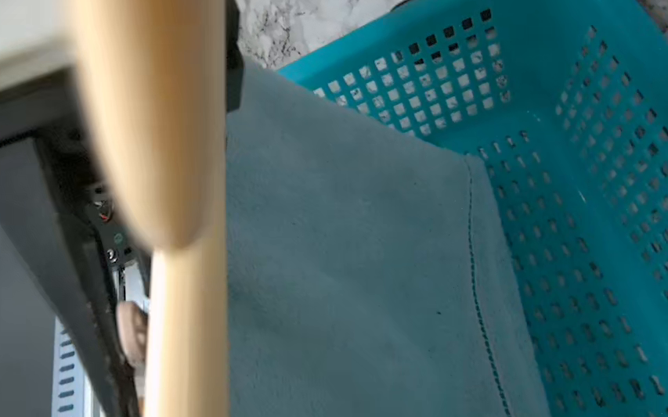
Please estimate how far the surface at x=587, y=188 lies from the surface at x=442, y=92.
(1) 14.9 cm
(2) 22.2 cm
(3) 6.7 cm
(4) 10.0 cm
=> 4
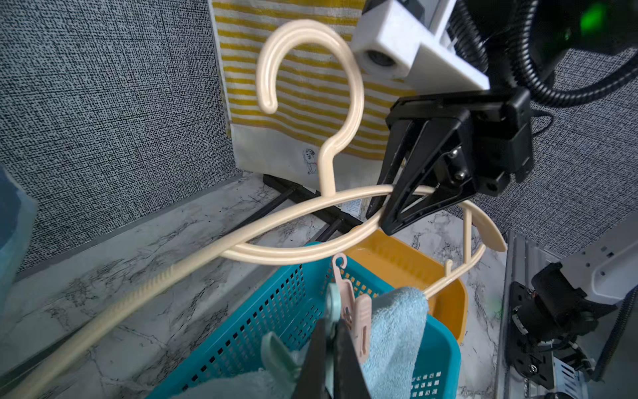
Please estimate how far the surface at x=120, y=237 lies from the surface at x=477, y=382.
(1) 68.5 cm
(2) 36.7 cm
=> 1
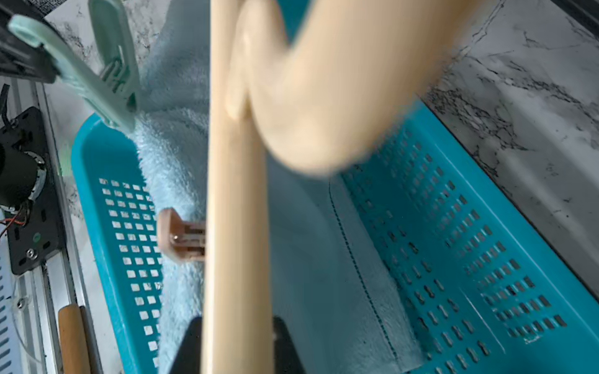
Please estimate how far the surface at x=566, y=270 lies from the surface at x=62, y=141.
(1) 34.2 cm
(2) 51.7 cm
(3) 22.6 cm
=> 2
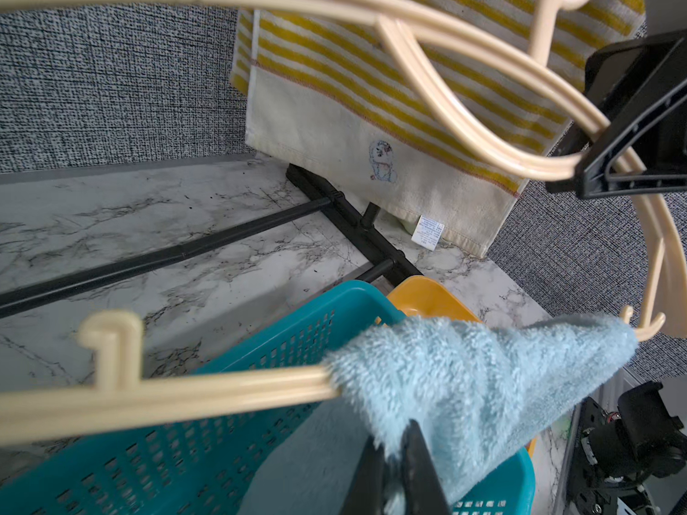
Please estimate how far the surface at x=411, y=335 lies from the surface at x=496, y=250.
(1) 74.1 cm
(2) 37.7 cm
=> 1
